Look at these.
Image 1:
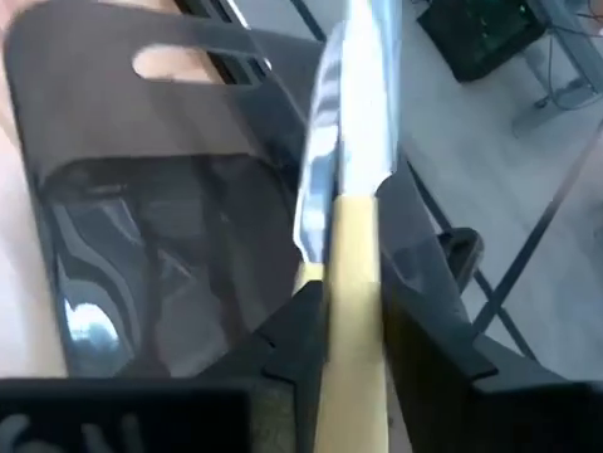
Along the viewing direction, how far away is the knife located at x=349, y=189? Somewhere near 10.3 centimetres.
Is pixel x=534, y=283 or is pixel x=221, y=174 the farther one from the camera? Pixel x=534, y=283, by depth.
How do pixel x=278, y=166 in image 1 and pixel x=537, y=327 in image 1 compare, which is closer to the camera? Pretty sure it's pixel x=278, y=166 in image 1.
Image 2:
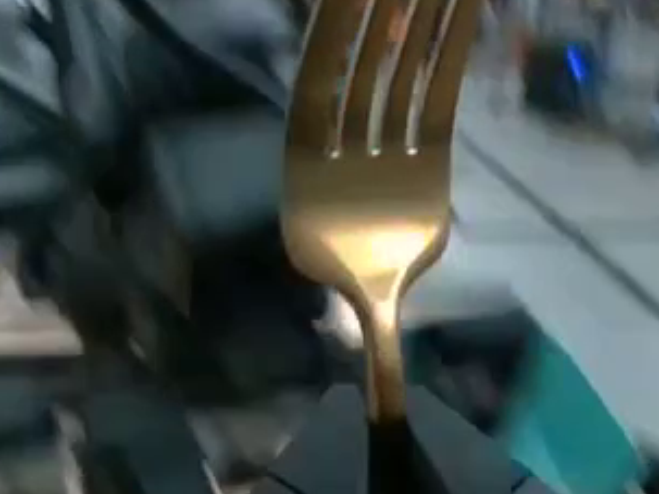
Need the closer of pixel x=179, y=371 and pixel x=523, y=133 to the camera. Closer: pixel x=179, y=371
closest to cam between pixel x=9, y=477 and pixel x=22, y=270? Pixel x=9, y=477 is closest.
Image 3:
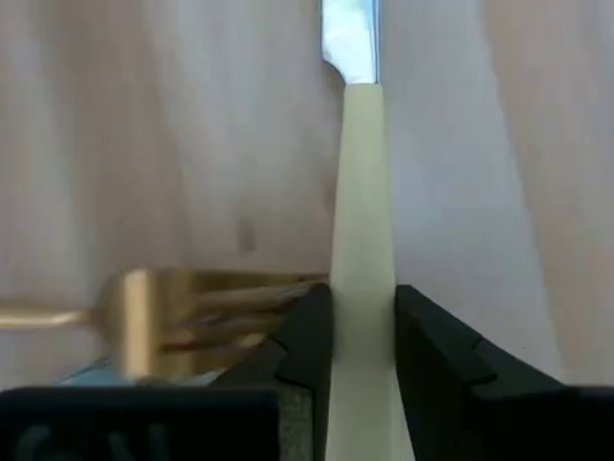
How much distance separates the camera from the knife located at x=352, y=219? About 10.5 centimetres.
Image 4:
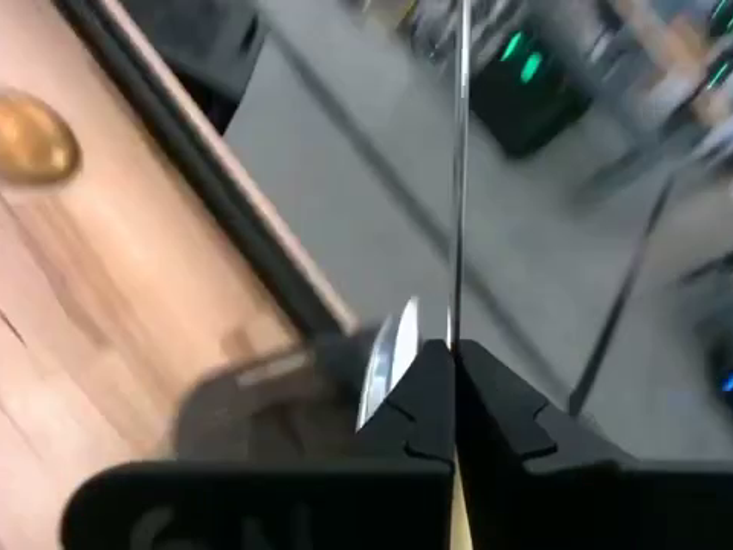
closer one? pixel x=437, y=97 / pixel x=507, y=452 Pixel x=507, y=452 is closer.
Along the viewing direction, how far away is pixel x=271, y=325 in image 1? 7.8 centimetres, roughly.
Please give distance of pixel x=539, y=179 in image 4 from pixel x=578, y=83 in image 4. Close to 55.4 centimetres.
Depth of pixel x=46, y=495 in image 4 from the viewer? About 22.4 centimetres.
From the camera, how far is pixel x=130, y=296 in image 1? The camera is 17.8 centimetres from pixel x=130, y=296 in image 1.
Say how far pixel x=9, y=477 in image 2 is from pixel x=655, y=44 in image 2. I get 508.2 centimetres.
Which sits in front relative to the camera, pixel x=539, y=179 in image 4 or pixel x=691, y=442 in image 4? Pixel x=691, y=442 in image 4, by the look of it.
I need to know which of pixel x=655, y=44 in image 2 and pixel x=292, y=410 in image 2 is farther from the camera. The more distant is pixel x=655, y=44 in image 2.
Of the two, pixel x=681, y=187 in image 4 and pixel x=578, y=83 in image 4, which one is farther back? Looks like pixel x=681, y=187 in image 4.
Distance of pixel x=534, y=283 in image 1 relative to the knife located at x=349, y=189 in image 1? That's roughly 219.2 centimetres.
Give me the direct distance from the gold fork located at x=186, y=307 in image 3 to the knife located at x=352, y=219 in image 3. Looks like 4.8 centimetres.
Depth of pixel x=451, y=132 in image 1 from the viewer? Close to 206.6 centimetres.
